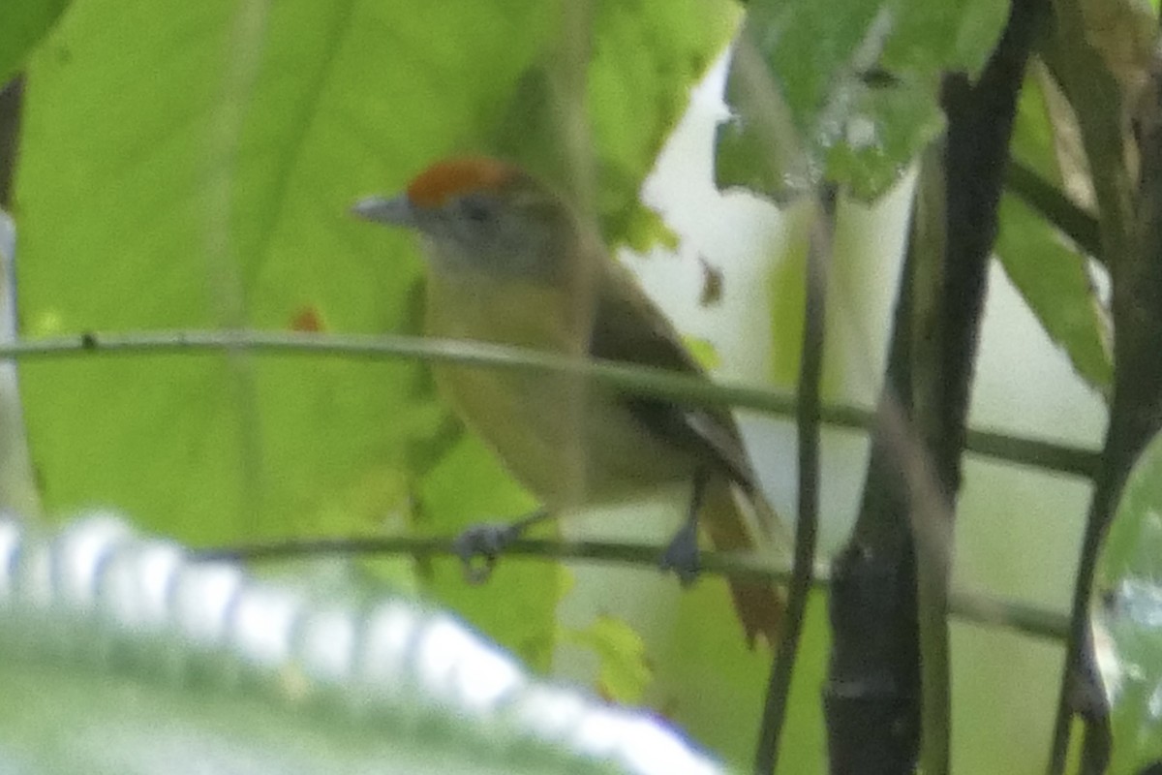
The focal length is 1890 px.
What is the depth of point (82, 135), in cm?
32.5
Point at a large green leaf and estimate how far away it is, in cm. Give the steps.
Location: (1052, 255)
Edges: (1026, 77), (1098, 389)
Size in pixels = sqrt((1098 - 1026)^2 + (389 - 77)^2) = 320 px
Physical size: about 5.2 cm
Distance from the camera = focal length * physical size / size in pixels = 1890 * 5.2 / 320 = 30.7 cm
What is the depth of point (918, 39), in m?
0.239
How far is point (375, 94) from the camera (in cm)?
33.8
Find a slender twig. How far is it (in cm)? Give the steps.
Location: (638, 557)
Edges: (198, 549), (1063, 619)
Size in pixels = sqrt((1063 - 198)^2 + (619 - 549)^2) = 868 px
Physical size: about 14.0 cm
Distance from the camera = focal length * physical size / size in pixels = 1890 * 14.0 / 868 = 30.5 cm
